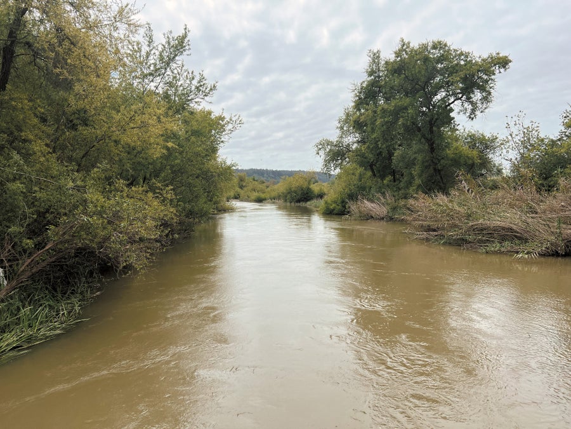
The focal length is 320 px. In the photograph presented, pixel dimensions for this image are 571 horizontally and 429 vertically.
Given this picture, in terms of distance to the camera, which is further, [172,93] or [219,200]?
[219,200]

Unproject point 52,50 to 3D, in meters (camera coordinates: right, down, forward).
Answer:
(-5.29, -3.72, 7.16)

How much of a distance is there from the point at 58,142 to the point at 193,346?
5.66 m

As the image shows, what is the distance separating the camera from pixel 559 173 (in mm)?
14258

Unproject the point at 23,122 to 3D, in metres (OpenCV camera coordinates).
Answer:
(-5.24, -1.84, 6.31)

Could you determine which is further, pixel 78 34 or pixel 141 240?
pixel 141 240

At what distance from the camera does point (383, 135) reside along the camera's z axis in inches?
960

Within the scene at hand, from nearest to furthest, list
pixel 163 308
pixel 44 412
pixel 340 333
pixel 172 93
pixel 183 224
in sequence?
pixel 44 412, pixel 340 333, pixel 163 308, pixel 183 224, pixel 172 93

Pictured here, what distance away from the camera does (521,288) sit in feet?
23.6

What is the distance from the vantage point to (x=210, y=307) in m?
6.27

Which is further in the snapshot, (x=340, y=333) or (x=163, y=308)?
(x=163, y=308)

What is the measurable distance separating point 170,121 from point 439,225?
1160 centimetres

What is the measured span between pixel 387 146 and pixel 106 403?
26629 mm

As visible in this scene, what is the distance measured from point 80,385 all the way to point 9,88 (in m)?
6.24

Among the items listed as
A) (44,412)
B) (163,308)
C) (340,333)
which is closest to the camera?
(44,412)

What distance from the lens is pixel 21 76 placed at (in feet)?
24.5

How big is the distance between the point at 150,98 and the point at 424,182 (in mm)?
20342

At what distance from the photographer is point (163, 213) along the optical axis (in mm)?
8195

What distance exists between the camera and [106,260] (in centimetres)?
795

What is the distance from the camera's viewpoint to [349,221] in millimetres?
25453

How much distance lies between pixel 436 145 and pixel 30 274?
2476cm

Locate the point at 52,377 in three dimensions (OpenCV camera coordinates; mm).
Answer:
(-2860, 1992, 3871)

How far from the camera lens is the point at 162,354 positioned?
441 cm
